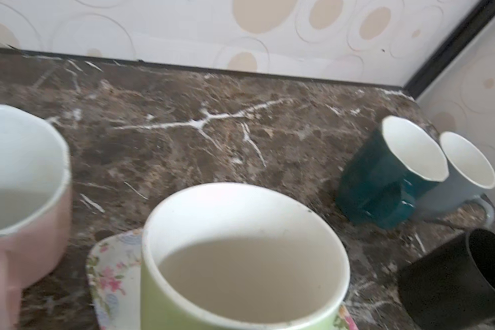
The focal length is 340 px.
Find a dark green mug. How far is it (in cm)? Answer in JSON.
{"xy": [397, 168], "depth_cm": 34.0}
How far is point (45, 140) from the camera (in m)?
0.211
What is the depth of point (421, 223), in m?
0.476
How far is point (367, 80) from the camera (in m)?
0.697
